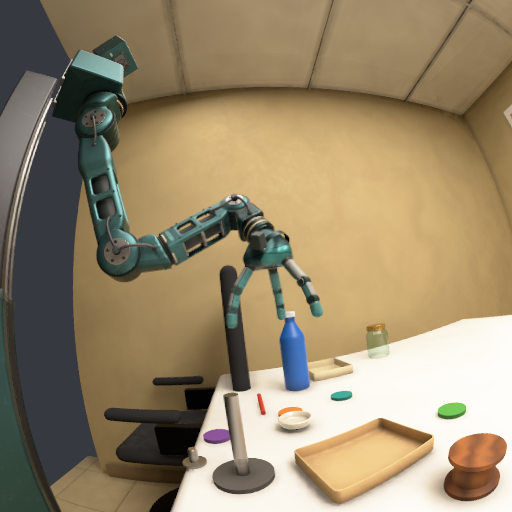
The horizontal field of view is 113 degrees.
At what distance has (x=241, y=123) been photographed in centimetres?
165.5

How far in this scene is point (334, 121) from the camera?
171.7 centimetres

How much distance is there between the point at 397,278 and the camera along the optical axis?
1455 millimetres

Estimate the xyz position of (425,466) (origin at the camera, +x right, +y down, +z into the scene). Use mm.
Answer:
(218, 271, 202)

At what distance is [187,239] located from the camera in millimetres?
484

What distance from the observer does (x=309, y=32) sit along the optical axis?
1260mm

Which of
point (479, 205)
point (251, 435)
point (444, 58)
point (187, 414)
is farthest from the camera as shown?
point (479, 205)

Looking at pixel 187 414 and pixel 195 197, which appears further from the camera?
pixel 195 197

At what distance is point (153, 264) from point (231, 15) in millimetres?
1628

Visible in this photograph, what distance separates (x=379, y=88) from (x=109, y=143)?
2.256 meters

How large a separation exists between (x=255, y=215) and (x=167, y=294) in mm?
1019

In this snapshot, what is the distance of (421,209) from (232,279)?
1.538 m

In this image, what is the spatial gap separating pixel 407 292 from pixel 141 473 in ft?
6.559

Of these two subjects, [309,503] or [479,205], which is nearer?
[309,503]

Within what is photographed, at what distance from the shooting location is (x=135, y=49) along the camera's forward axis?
120.4cm

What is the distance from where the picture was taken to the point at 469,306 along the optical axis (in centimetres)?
144.0

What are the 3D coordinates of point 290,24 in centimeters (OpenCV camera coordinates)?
(22.4, -150.4, 119.6)

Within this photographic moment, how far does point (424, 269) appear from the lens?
1.481m

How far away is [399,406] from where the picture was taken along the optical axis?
414 millimetres

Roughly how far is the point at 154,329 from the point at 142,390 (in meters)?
0.369

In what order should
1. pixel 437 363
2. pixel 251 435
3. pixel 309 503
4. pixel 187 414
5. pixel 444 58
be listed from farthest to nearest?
pixel 444 58
pixel 187 414
pixel 437 363
pixel 251 435
pixel 309 503

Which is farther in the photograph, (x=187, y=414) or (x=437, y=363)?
(x=187, y=414)

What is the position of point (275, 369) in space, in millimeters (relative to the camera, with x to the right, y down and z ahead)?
(82, 478, 1018)
